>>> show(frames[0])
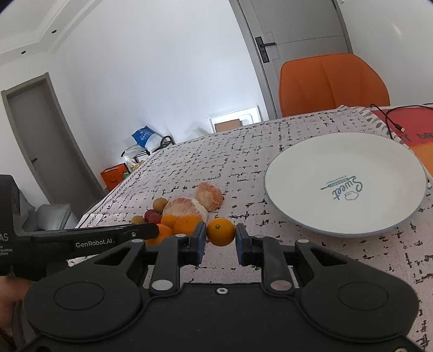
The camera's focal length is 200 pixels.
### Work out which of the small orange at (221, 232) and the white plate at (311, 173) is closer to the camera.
The small orange is in front.

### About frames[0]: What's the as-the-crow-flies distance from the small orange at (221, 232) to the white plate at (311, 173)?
That's roughly 18.9 cm.

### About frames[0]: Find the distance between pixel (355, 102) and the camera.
63.9 cm.

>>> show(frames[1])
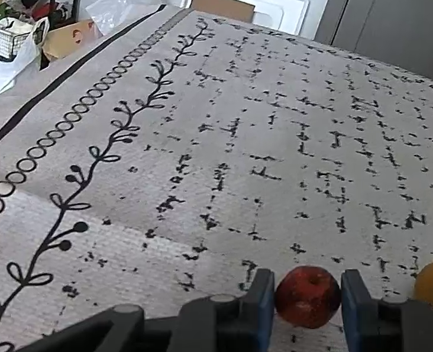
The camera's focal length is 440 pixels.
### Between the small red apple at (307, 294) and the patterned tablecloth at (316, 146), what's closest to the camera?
The small red apple, by the look of it.

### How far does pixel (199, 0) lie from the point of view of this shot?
Pixel (199, 0) sits about 160.2 cm away.

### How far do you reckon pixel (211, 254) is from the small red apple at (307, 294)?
Roughly 6.4 cm.

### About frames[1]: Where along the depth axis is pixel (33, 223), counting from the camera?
I'd estimate 18.3 cm.

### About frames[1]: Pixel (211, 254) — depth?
Roughly 19.1 cm from the viewpoint.

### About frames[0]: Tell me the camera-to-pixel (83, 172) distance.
I'd estimate 229.8 cm.

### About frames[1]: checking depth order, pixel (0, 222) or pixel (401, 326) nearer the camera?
Pixel (401, 326), it seems.

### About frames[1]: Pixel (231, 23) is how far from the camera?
About 46.7 cm from the camera.

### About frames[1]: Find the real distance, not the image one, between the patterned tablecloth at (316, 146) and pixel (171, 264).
Just about 14.2 cm.

